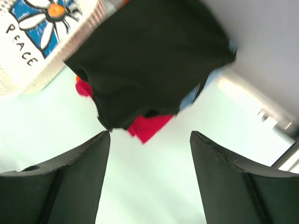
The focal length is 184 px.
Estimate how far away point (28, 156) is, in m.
0.474
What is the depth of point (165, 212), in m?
0.404
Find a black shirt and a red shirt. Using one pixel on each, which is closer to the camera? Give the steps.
Black shirt: at (149, 60), depth ≈ 26.4 cm
Red shirt: at (150, 128), depth ≈ 35.7 cm
Depths: 26.4 < 35.7
Answer: black shirt
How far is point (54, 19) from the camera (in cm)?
42.1
